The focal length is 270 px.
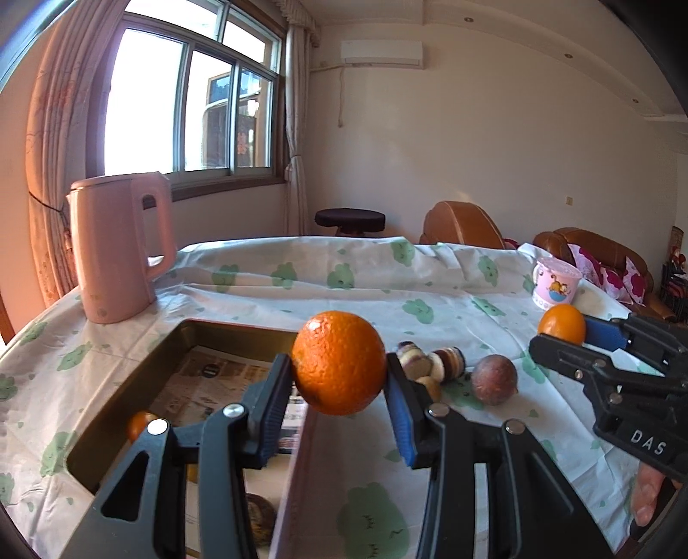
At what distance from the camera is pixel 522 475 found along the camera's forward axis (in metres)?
0.043

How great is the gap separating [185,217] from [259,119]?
1230mm

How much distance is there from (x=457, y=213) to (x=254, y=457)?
155.0cm

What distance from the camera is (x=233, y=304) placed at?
0.348 metres

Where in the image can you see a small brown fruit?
[430,387]

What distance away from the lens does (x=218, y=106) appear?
1319mm

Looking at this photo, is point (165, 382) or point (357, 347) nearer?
point (357, 347)

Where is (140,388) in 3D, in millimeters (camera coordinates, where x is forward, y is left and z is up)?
(168, 167, -80)

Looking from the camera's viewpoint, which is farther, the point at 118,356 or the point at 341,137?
the point at 341,137

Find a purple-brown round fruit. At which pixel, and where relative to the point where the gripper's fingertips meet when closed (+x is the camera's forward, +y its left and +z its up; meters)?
[494,379], offset (0.057, -0.136, -0.038)

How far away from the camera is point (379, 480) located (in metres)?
0.145

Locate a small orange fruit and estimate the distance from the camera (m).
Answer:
(139,424), 0.132 m

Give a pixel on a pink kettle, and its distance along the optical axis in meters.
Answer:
(115, 254), 0.275 meters

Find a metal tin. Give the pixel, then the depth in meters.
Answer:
[128,387], 0.151 meters

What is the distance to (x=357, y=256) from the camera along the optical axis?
0.440 m

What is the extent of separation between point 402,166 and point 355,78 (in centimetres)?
104.5

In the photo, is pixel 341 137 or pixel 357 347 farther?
pixel 341 137

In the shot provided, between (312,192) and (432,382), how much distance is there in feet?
8.358

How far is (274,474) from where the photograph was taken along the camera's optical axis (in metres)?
0.146

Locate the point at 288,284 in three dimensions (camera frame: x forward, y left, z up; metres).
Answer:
(0.390, 0.072, 0.014)

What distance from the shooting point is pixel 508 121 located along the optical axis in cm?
171.7

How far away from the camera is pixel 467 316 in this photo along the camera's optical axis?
344 mm
